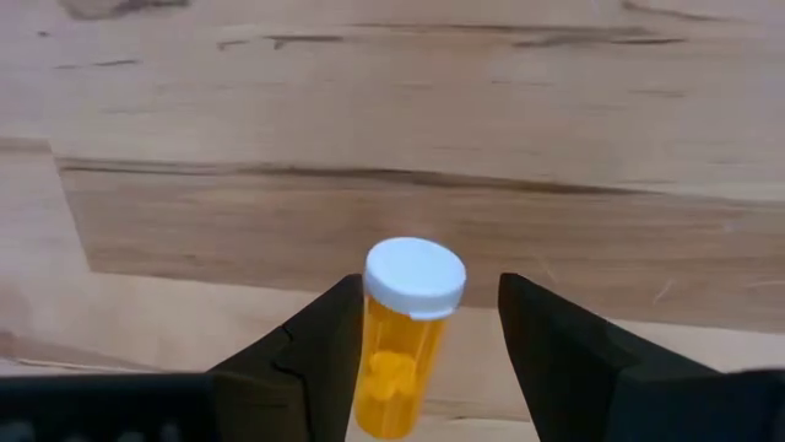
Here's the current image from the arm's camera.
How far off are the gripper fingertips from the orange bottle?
around 0.008 m
